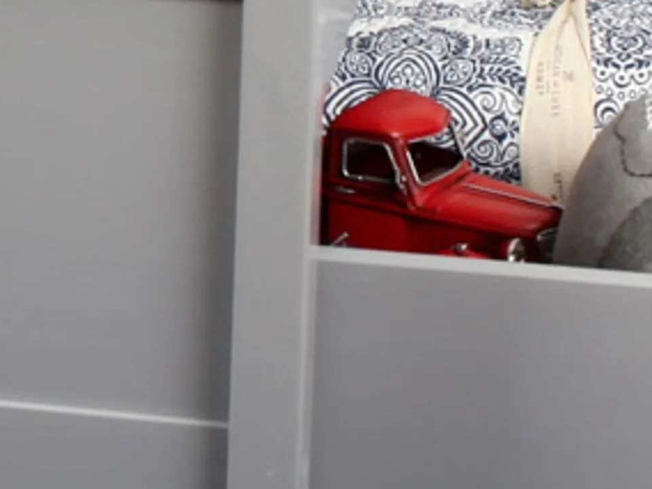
| estimated width of the red toy truck (feet) | 0.3 |
| distance between the red toy truck at (421, 189) and the fabric ribbon tie at (571, 47) (feet) | 0.7 |
